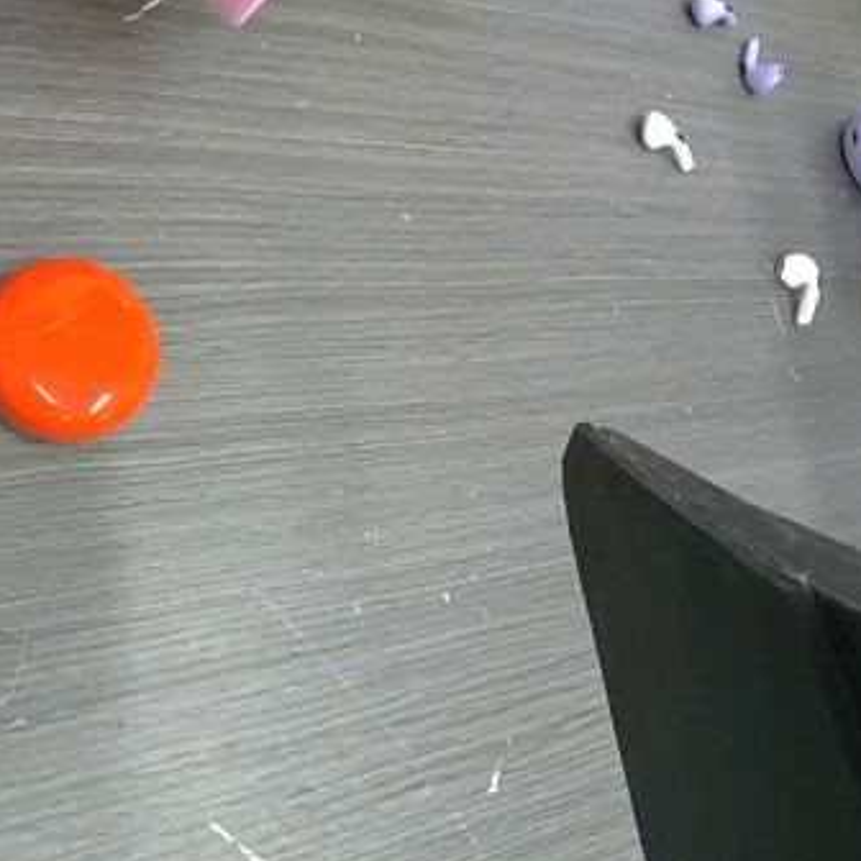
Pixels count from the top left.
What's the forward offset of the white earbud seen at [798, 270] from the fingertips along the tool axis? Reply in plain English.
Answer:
Around 227 mm forward.
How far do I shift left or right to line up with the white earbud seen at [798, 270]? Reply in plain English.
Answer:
About 236 mm right.
